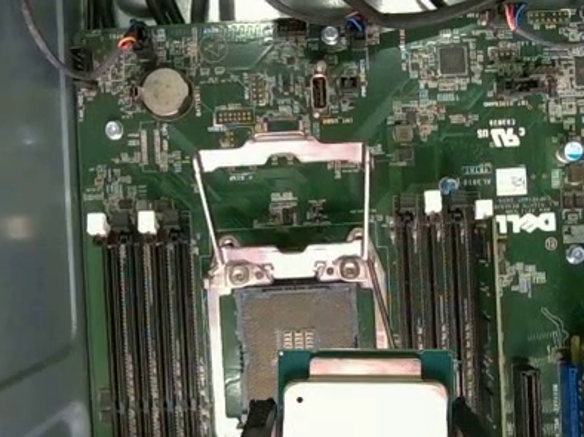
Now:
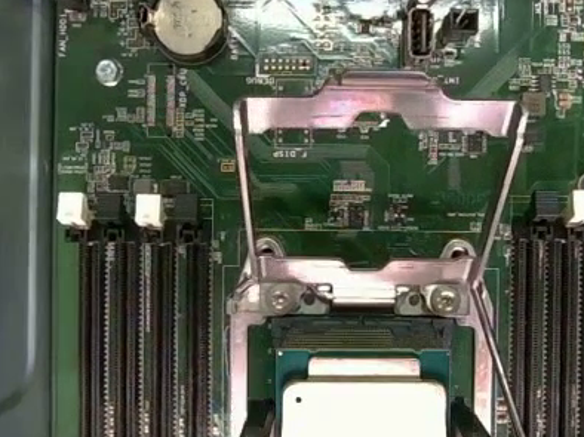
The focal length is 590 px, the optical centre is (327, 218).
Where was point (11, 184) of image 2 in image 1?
[55, 210]
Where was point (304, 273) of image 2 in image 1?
[254, 257]
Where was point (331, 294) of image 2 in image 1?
[272, 270]
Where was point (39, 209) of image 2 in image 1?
[73, 225]
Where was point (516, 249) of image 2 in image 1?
[397, 232]
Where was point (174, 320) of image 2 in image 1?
[168, 295]
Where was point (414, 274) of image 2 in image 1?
[327, 254]
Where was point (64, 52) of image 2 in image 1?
[82, 118]
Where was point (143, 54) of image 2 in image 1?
[136, 115]
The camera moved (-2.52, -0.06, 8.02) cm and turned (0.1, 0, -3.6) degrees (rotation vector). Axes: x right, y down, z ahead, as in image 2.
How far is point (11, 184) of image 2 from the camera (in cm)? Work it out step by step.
In image 1: (55, 210)
Lens distortion: small
Without the rotation = (55, 210) rotated by (-0.1, 0, 3.6) degrees = (56, 194)
Shift in x = 56 - 11 = 45 px
Pixels from centre = 56 - 327 = -271 px
Depth = (focal length × move right - pixels from centre × move ahead) / shift = (590 × (-2.52) - (-271) × 8.02) / 45 = (-1486.8 - (-2173.42)) / 45 = 686.62 / 45 = 15.3 cm
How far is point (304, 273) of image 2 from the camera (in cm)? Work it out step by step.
In image 1: (254, 257)
Lens distortion: small
Without the rotation = (254, 257) rotated by (-0.1, 0, 3.6) degrees = (252, 253)
Shift in x = 252 - 304 = -52 px
Pixels from centre = 252 - 327 = -75 px
Depth = (focal length × move right - pixels from centre × move ahead) / shift = (590 × (-2.52) - (-75) × 8.02) / (-52) = (-1486.8 - (-601.5)) / (-52) = -885.3 / (-52) = 17.0 cm
